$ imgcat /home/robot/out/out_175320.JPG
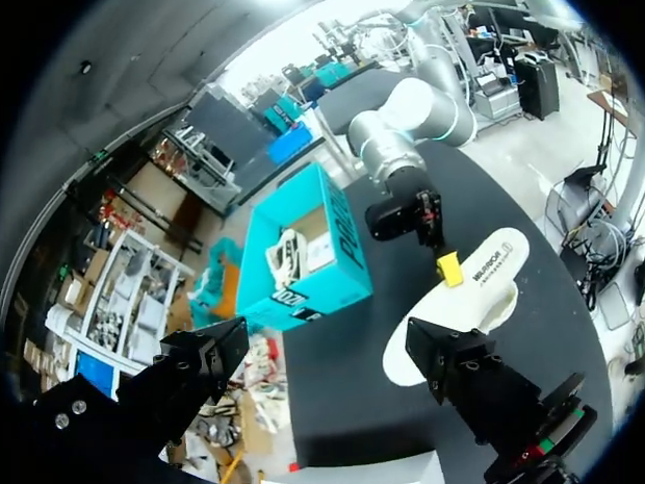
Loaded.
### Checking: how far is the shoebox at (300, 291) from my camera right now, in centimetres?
Roughly 42.9 cm.

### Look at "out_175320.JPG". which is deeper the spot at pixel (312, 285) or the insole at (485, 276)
The spot at pixel (312, 285).

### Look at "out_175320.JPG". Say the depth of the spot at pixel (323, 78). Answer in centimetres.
Roughly 214.8 cm.

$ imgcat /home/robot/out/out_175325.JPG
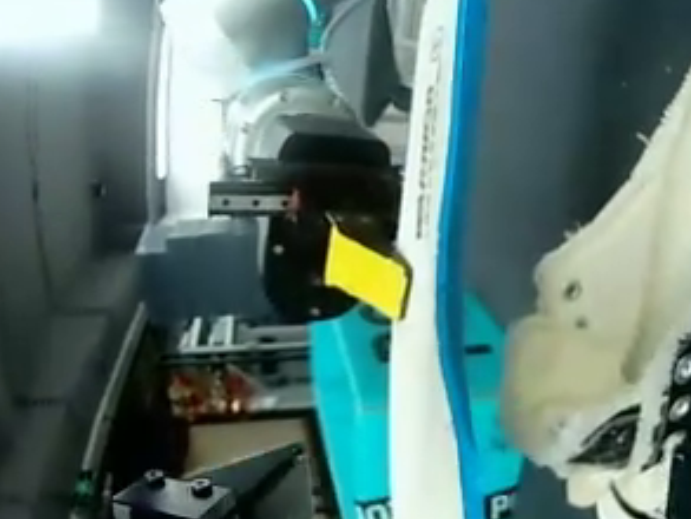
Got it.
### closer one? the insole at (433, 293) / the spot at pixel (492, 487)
The insole at (433, 293).

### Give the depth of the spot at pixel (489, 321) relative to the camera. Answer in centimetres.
Roughly 47.2 cm.

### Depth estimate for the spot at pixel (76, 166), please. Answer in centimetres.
Roughly 419.2 cm.

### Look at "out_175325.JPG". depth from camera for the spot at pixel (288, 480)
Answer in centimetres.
Roughly 9.5 cm.

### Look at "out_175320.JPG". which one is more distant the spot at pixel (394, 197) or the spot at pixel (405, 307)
The spot at pixel (405, 307).

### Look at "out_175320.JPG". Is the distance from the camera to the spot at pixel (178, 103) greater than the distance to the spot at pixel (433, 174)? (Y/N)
Y.

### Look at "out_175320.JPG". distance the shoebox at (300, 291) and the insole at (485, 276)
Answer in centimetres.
Roughly 33.1 cm.

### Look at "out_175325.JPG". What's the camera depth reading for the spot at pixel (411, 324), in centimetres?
Roughly 16.1 cm.

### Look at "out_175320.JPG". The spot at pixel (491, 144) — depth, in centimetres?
Roughly 124.9 cm.

